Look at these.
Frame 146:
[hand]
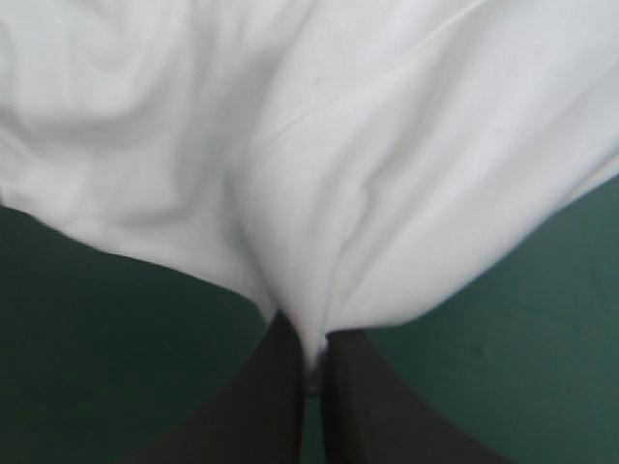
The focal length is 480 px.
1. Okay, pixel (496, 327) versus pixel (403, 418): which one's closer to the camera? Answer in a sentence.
Pixel (403, 418) is nearer the lens.
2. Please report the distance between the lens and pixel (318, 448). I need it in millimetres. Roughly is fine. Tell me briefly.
223mm or so.
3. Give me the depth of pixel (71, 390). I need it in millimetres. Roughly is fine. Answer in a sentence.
The camera is 246mm from pixel (71, 390).
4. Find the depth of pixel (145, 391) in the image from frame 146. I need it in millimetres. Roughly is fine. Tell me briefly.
Roughly 238mm.
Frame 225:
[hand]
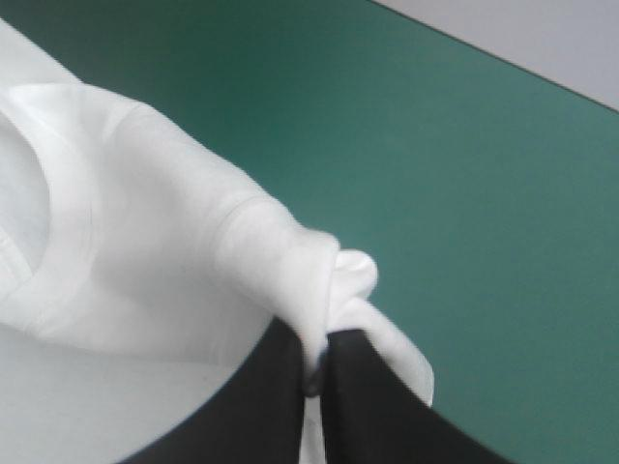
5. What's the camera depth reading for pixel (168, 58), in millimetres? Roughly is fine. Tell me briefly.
Depth: 365mm.
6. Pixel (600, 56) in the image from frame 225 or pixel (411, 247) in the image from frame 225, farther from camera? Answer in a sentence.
I think pixel (600, 56) in the image from frame 225.
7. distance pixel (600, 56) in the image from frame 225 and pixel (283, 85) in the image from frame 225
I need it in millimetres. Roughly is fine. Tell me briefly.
Close to 255mm.
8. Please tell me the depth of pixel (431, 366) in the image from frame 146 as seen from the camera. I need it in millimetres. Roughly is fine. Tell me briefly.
Estimated at 209mm.
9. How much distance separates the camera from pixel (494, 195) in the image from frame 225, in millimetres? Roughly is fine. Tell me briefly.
Estimated at 339mm.
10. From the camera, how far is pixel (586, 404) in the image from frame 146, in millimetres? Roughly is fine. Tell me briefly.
Roughly 198mm.
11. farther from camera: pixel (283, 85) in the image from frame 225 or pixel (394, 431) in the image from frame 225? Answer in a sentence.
Pixel (283, 85) in the image from frame 225 is the more distant one.
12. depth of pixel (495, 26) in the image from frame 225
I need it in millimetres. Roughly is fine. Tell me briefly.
393mm.
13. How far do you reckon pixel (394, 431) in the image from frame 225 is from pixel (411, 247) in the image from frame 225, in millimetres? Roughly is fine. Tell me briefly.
260mm
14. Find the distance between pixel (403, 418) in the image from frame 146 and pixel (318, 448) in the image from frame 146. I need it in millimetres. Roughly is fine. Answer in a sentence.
That's roughly 172mm.
